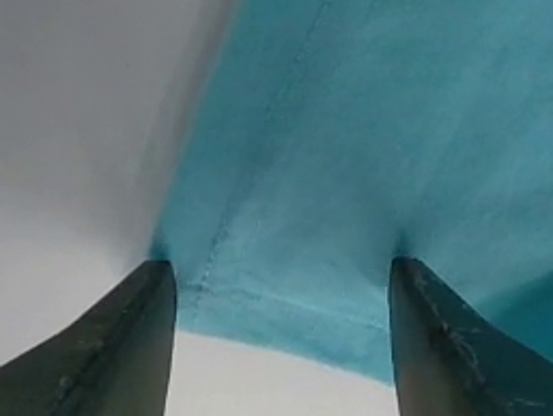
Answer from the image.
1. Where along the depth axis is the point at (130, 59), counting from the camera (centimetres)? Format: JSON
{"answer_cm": 13.1}
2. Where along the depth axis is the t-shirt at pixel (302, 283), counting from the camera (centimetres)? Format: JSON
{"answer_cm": 15.3}
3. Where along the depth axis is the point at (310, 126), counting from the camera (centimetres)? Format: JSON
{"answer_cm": 13.3}
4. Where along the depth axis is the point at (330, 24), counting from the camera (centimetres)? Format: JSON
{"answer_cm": 12.2}
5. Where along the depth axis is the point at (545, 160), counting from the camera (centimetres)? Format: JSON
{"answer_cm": 13.3}
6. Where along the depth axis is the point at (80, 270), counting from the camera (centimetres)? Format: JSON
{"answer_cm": 16.0}
